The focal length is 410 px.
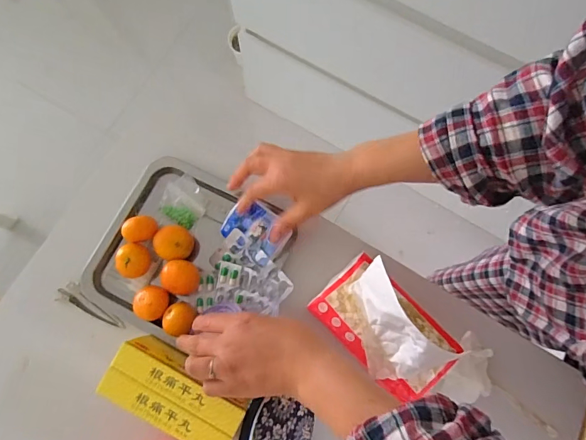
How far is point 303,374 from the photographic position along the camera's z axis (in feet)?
1.118

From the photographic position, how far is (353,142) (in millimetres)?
1235

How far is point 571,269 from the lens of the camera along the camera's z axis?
431mm

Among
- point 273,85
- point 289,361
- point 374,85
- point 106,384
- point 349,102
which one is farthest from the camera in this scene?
point 273,85

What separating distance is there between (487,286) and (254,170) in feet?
1.430

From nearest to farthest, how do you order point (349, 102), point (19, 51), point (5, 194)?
point (349, 102)
point (19, 51)
point (5, 194)

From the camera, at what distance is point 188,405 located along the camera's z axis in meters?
0.382

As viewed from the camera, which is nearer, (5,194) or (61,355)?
(61,355)

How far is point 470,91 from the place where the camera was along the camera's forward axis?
82.0 cm

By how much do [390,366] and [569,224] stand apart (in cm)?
24.6

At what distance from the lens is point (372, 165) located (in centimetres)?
40.8

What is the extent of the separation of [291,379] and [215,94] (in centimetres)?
138.3

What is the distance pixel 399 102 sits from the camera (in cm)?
100.9

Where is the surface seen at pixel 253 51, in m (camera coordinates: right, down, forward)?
(-0.115, -0.485, 1.165)

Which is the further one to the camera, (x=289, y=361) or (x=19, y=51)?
(x=19, y=51)

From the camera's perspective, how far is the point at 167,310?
0.455 metres

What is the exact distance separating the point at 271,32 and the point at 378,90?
312mm

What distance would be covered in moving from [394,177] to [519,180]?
4.28 inches

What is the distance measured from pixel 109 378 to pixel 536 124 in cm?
44.2

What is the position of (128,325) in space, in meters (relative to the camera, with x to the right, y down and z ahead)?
(-0.196, 0.126, 0.476)

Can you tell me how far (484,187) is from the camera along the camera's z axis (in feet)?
1.252

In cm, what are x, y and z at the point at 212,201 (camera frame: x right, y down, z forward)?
(-10.2, -2.4, 50.9)

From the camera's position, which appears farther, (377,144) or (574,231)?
(574,231)
